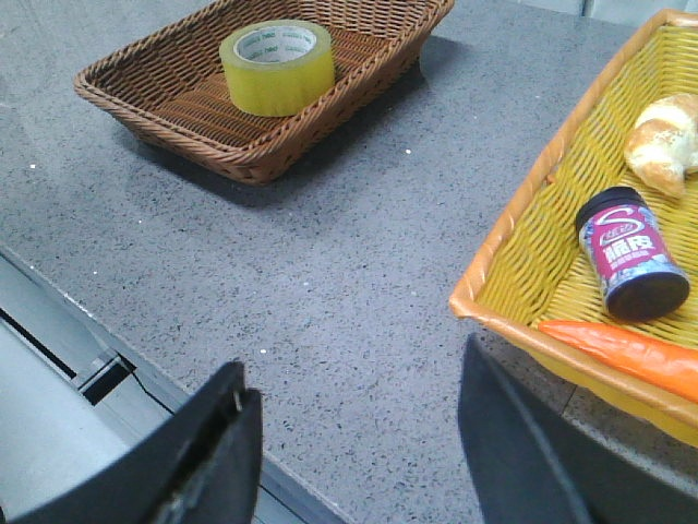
**If the arm must approach the tape from the side without crossing over the carrot in the image, should it come from the right or left?**
left

**Would rotating the camera to the right push the small dark bottle at (x=646, y=286) further from the centre of view?**
no

**If a strip of tape covers one side edge of the picture far enough to hide the tape but not the carrot, which edge is it on: right or left?**
left

**If the photo were a map with north at the top, would the tape be south of the carrot?**
no

